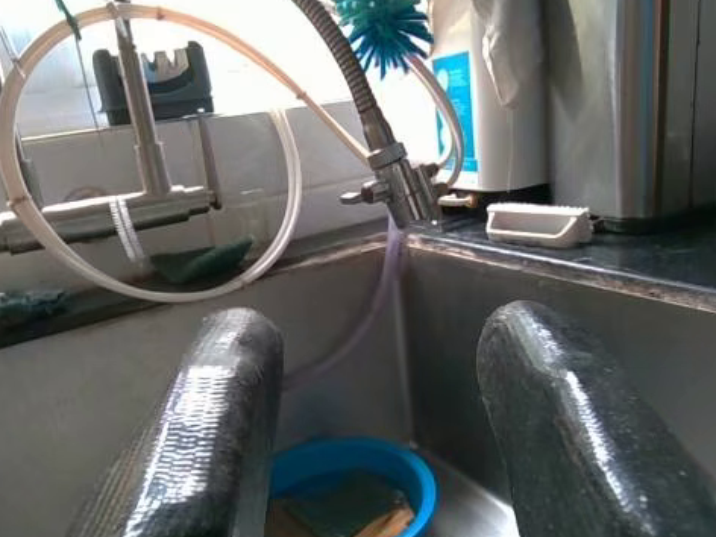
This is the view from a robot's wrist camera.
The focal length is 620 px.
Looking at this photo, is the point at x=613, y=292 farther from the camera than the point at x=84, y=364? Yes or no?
No.
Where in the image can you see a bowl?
x=349, y=510
